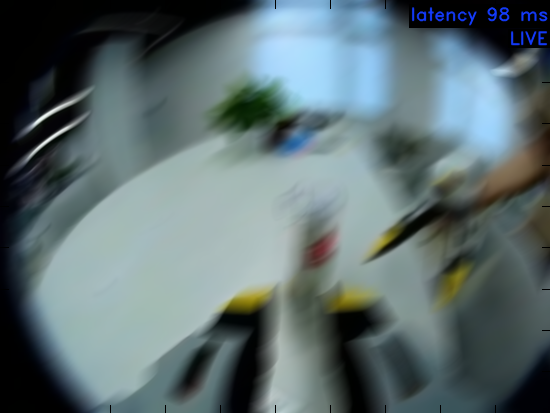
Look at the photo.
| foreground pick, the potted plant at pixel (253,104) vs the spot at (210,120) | the potted plant at pixel (253,104) |
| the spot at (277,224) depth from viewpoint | 15 inches |
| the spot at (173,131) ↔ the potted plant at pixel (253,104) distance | 90 inches |
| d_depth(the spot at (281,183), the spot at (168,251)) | 9 inches |
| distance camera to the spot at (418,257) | 11 inches |
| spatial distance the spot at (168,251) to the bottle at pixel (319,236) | 12 inches |
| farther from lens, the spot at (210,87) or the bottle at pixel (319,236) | the spot at (210,87) |
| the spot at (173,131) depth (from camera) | 84 inches |
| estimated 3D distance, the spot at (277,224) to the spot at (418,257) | 12 inches |
